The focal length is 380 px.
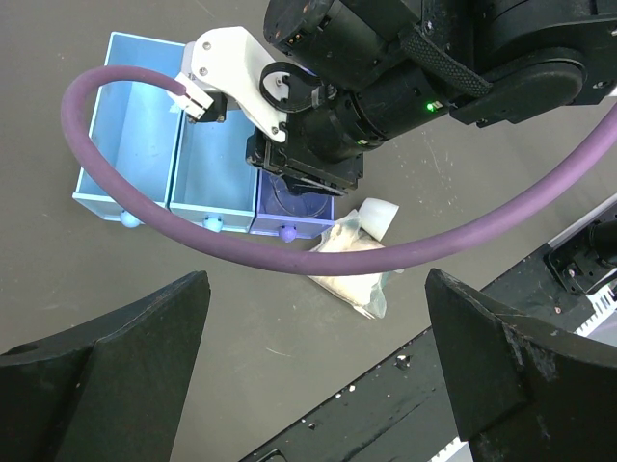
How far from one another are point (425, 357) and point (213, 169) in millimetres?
322

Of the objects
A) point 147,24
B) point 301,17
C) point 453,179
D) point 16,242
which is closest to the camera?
point 301,17

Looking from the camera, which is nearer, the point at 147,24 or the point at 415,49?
the point at 415,49

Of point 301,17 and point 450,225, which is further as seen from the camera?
point 450,225

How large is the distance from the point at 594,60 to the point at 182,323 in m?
0.198

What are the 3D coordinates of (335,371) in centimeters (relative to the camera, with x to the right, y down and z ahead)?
(2.4, 15.1, 40.7)

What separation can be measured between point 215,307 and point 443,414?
282 mm

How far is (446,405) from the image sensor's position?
425mm

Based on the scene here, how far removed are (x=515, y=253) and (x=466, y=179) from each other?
0.118 metres

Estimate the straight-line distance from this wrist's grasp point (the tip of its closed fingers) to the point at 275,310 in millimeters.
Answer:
267

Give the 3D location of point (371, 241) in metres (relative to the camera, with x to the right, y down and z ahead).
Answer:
(0.066, 0.011, 0.430)

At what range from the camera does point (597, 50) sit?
15.6 centimetres

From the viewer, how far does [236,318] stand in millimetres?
393

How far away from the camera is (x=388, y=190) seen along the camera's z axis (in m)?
0.470

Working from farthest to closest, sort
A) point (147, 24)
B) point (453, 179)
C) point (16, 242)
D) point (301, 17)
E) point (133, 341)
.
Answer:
1. point (453, 179)
2. point (147, 24)
3. point (16, 242)
4. point (301, 17)
5. point (133, 341)

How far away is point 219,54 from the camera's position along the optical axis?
0.234 meters

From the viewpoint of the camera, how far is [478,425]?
10.0cm

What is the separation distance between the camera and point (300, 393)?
393 millimetres

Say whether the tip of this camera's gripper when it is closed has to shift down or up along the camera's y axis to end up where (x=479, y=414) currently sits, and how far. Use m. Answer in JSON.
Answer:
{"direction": "down", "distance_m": 0.030}

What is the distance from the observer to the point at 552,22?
0.490 ft

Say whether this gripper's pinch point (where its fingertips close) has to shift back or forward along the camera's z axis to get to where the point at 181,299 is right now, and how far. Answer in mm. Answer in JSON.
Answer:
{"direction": "back", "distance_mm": 28}

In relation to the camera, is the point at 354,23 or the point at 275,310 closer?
the point at 354,23

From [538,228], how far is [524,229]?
23 mm

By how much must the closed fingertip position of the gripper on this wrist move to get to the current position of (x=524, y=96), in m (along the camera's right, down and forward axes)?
(0.098, -0.082, 0.025)

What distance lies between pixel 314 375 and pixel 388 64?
320 millimetres

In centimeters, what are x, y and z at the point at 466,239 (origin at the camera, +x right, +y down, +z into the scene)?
(5.4, 0.3, 13.4)

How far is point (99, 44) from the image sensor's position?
1.364 ft
